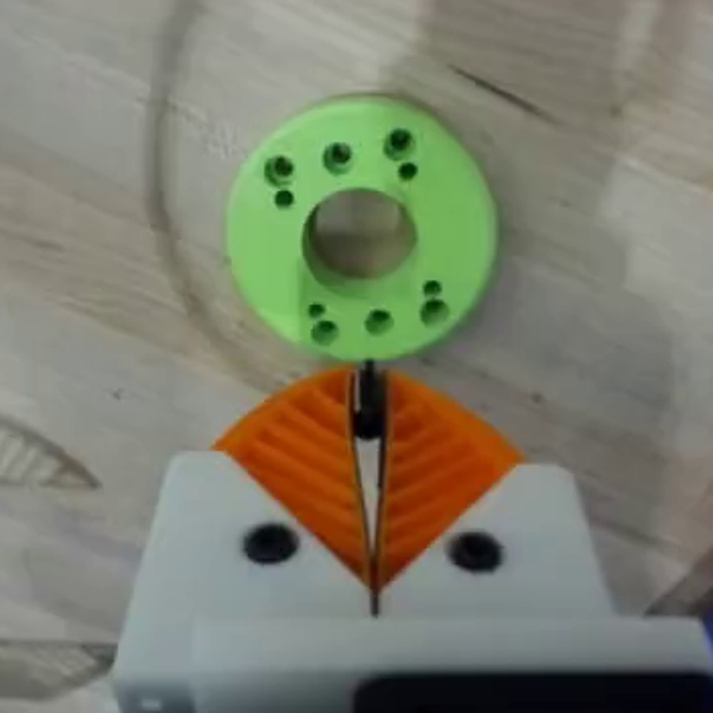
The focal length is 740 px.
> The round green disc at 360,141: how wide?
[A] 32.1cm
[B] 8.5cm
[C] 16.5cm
B
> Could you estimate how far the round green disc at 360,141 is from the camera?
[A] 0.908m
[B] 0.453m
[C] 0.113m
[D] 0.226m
D
